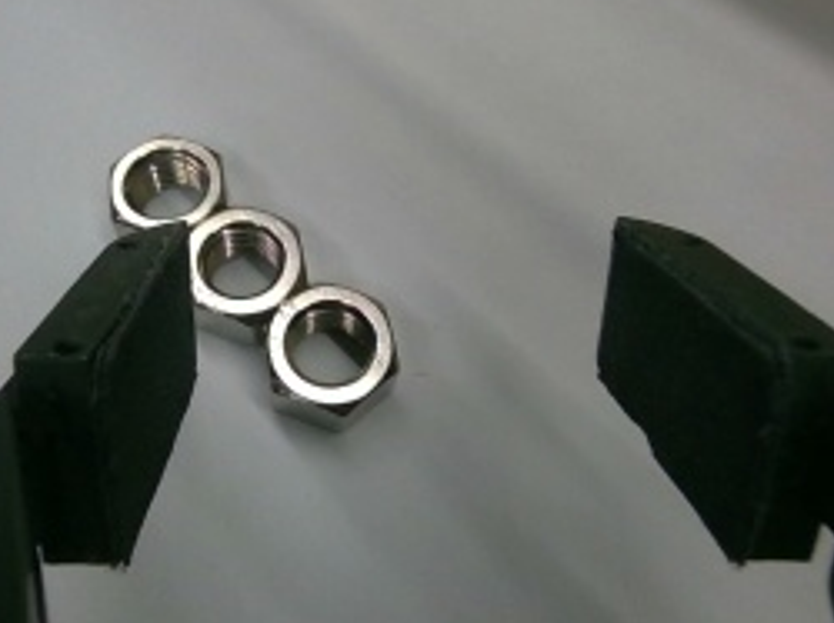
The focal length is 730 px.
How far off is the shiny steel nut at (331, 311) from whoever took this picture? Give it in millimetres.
About 125 millimetres.
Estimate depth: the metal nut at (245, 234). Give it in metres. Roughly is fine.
About 0.13 metres.
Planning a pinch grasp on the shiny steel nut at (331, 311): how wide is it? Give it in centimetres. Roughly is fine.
About 2 centimetres.
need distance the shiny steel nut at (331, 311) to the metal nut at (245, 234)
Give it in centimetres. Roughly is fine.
About 2 centimetres.
